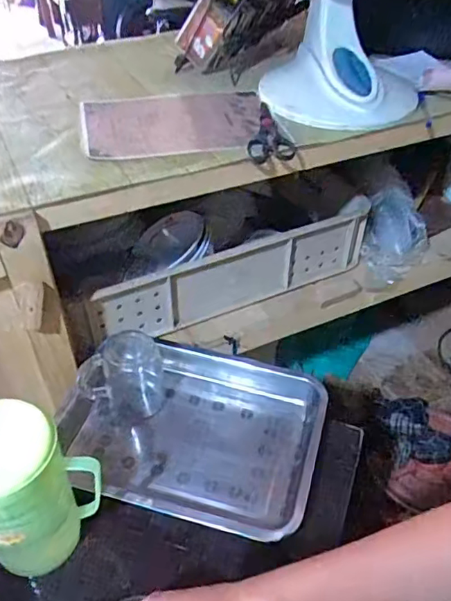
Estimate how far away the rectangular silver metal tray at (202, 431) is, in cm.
74.5
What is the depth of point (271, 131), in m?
0.815
